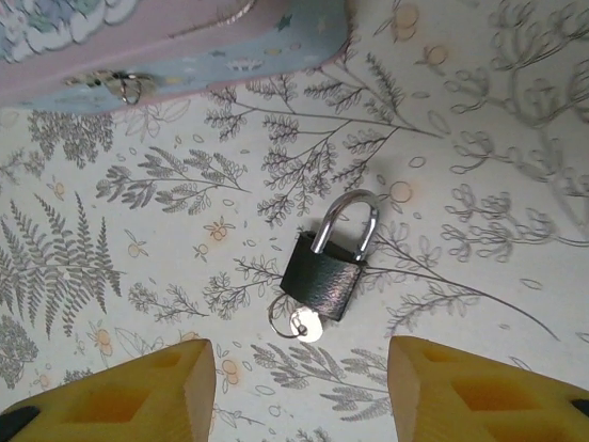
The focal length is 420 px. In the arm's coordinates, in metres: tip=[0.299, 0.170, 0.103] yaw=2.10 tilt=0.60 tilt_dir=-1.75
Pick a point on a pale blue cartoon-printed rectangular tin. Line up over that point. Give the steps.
Pale blue cartoon-printed rectangular tin: pixel (144, 20)
Going straight down, the gripper lands at: (401, 271)
Gap right in the picture ≈ -0.061 m
Gap up in the picture ≈ 0.090 m
Picture right, in the arm's axes = (cos(yaw), sin(yaw)) = (cos(2.10), sin(2.10)) = (-0.505, 0.863)
Picture up, in the arm's axes = (-sin(yaw), cos(yaw)) = (-0.863, -0.505)
Move = gap right × picture right + gap up × picture up = -0.061 × (-0.505, 0.863) + 0.090 × (-0.863, -0.505) = (-0.047, -0.098) m
Target = tip + move = (0.299, 0.170) + (-0.047, -0.098) = (0.252, 0.072) m
Length of the move = √((-0.047)² + (-0.098)²) = 0.109 m
Lined up to begin with (within 0.02 m)? 0.109 ≥ 0.02, so no
